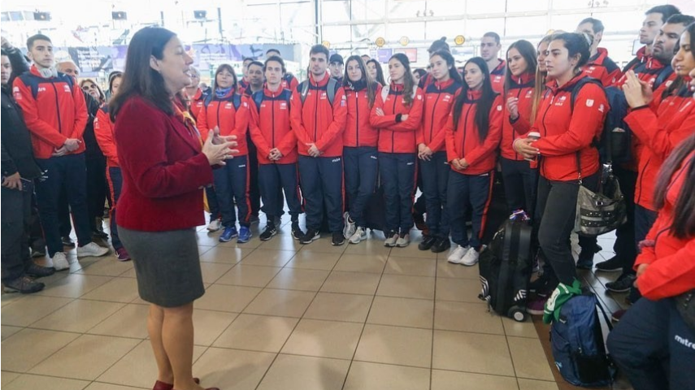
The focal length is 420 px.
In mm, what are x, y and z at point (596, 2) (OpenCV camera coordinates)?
(4562, -3541, 7688)

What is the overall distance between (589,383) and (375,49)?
819cm

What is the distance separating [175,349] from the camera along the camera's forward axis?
166cm

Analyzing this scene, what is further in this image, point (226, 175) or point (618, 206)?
point (226, 175)

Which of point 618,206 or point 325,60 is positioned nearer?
point 618,206

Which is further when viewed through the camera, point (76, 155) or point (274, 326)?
point (76, 155)

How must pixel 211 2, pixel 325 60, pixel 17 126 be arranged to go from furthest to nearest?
pixel 211 2, pixel 325 60, pixel 17 126

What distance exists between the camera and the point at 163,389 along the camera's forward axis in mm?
1787

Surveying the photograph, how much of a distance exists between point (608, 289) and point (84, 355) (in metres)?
3.30

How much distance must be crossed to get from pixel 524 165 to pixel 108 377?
291 cm

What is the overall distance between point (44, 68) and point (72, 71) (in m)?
1.41

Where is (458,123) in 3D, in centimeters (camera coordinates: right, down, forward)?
(88, -57, 334)

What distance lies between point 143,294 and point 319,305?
1325 millimetres

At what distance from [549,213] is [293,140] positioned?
2366mm

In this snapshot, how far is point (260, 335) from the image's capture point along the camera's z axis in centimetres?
243

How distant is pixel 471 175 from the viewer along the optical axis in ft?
11.0

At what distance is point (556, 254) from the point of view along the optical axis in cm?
229

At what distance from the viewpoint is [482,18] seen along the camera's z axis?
834cm

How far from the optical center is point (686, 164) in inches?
51.9

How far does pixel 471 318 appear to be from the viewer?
2.58 metres

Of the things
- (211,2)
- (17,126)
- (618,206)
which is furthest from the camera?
(211,2)

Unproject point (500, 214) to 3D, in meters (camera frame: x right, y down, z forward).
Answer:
(1.28, 0.17, 3.50)

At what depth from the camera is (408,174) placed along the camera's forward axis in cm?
375
